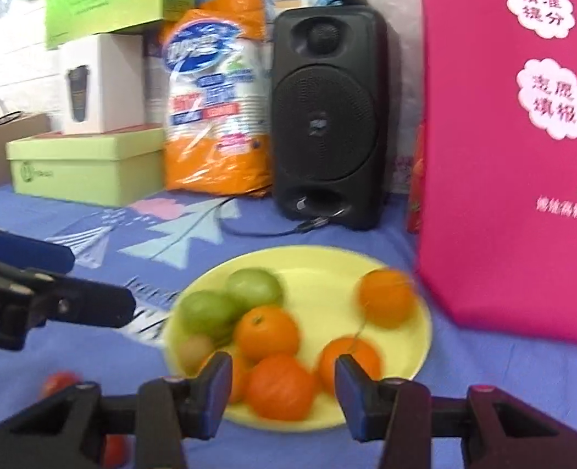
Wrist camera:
Now determine: point x=48, y=31 or point x=498, y=302, which is farther from the camera?

point x=48, y=31

At what distance from the camera does point x=103, y=279 appear? A rough figure will do.

approximately 0.36 metres

Along the viewing direction, how far away is point x=184, y=279? A rough figure will do.

approximately 0.36 metres

how far point x=103, y=279 from point x=48, y=31
A rough figure will do.

approximately 0.49 metres

